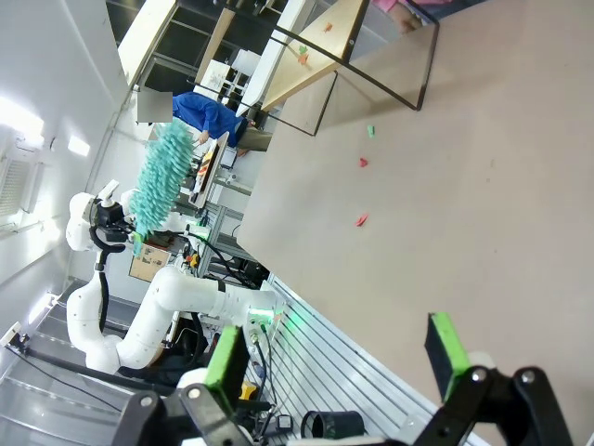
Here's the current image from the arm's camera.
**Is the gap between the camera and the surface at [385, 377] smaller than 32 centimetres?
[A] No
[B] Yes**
A

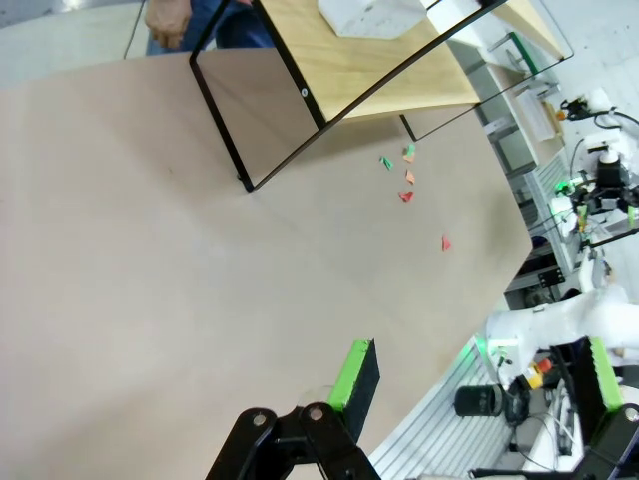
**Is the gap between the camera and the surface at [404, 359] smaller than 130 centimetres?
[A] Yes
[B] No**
A

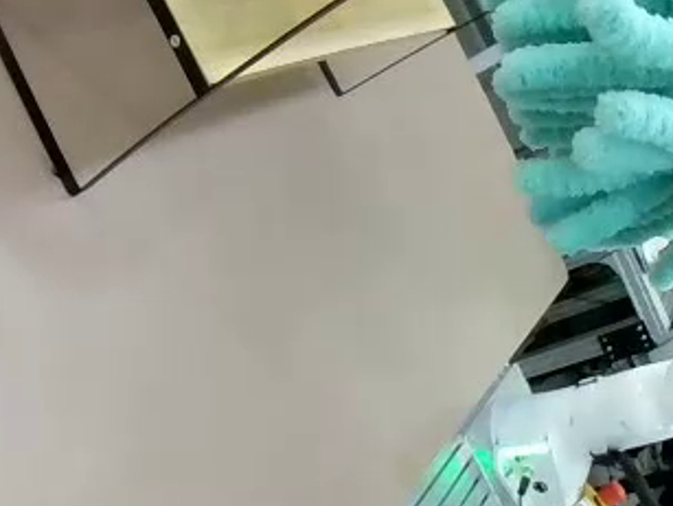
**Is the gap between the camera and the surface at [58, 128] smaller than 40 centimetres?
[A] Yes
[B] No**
B

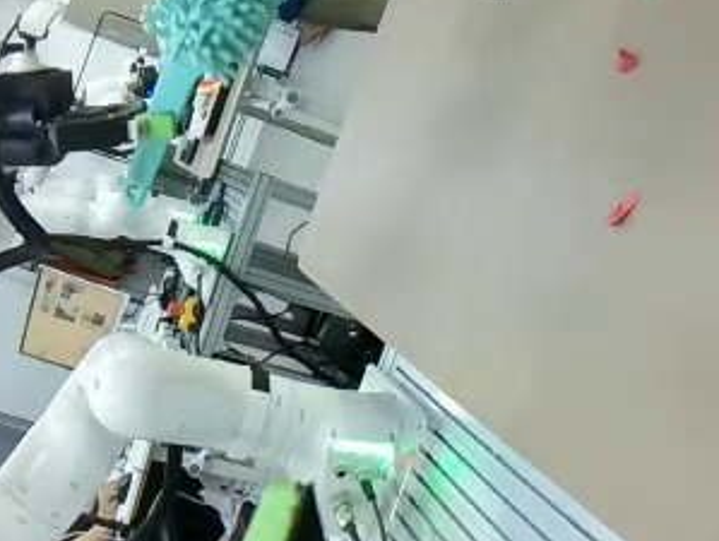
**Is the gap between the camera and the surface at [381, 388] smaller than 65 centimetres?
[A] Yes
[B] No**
B

